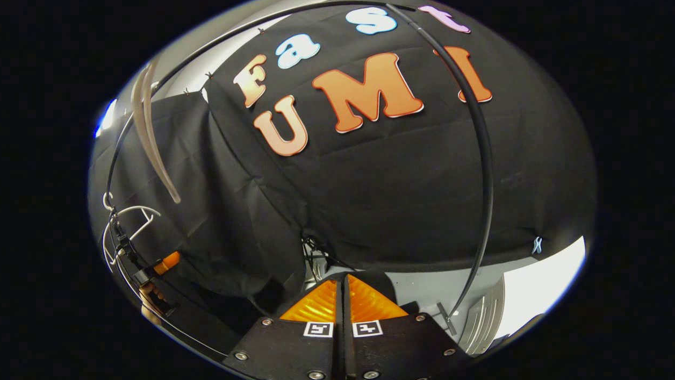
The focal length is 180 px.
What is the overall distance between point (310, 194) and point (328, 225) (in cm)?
26.5

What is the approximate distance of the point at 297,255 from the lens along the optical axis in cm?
116.7

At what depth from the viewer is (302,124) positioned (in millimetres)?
760

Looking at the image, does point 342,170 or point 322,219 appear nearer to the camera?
point 342,170

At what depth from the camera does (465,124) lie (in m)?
0.508

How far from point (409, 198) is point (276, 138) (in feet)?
2.506

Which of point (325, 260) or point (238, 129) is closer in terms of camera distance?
point (238, 129)

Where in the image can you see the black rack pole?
(485,159)

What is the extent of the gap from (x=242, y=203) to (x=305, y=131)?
0.657 meters

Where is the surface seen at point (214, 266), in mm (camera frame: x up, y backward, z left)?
(-552, -796, 803)

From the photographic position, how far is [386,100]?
1.885ft

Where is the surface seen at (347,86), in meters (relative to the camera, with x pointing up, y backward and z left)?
(0.486, -0.592, -0.042)

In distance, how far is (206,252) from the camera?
31.21 inches

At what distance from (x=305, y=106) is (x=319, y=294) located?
81.0cm

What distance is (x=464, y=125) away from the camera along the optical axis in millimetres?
511

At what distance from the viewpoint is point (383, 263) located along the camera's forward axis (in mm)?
1080

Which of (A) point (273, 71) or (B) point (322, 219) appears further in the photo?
(B) point (322, 219)

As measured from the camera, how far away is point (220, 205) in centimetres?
94.2
